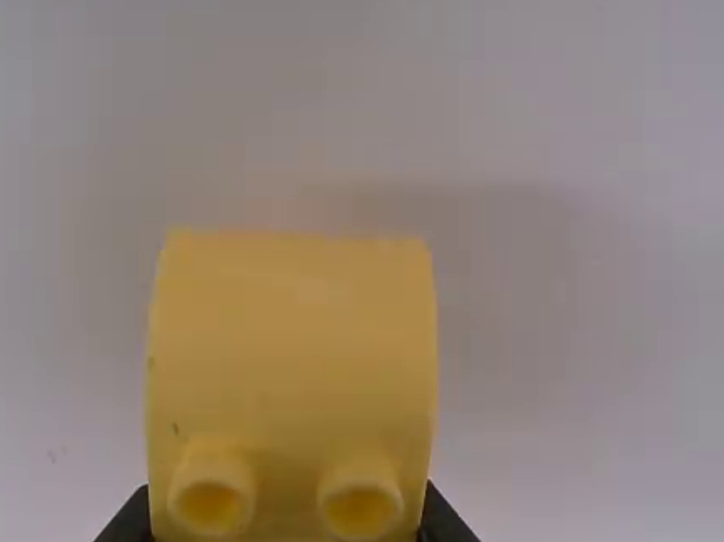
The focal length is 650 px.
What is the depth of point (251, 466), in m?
0.073
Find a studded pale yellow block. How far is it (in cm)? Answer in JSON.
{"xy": [292, 367], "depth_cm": 7.3}
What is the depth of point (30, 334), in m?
0.115
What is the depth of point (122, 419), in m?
0.125
